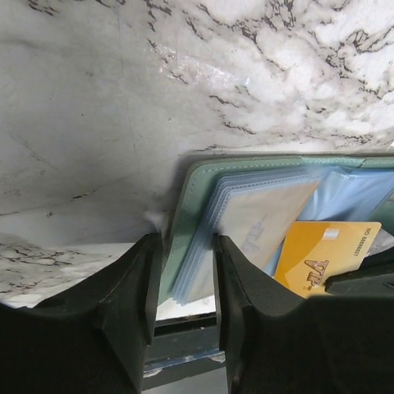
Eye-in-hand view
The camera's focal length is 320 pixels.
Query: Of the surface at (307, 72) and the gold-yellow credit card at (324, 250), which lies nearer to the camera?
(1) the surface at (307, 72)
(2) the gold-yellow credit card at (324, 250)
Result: 1
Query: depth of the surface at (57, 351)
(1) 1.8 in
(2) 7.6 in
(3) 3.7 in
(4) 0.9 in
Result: 1
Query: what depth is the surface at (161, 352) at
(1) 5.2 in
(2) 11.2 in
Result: 2
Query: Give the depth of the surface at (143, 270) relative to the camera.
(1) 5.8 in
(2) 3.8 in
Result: 2
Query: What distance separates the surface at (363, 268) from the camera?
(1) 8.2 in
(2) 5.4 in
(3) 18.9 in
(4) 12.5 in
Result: 1
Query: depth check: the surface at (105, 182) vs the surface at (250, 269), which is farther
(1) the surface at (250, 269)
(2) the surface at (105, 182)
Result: 2
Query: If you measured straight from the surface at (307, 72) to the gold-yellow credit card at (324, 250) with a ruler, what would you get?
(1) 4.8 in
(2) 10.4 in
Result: 1
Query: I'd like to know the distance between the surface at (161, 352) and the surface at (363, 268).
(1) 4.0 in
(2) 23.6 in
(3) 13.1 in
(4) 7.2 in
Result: 4
